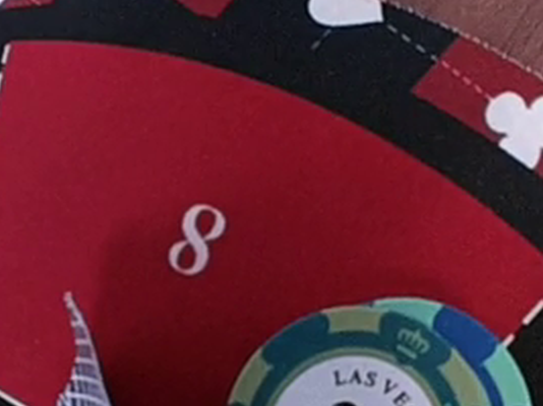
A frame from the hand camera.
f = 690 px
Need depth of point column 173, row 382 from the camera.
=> Estimated at 12.5 centimeters.
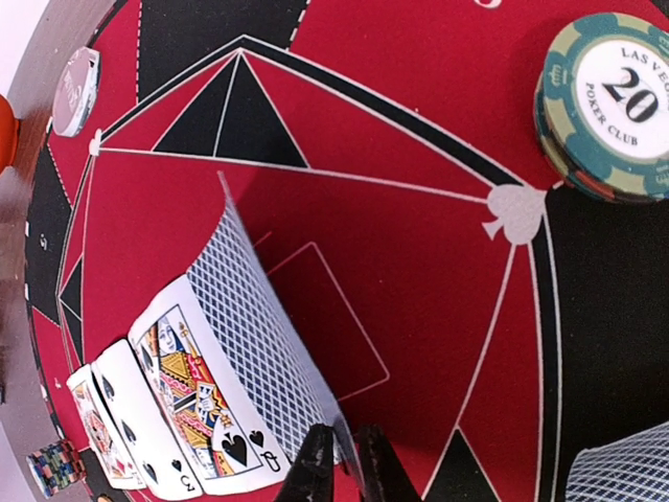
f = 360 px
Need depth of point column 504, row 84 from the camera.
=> Estimated at 7.8 centimeters.
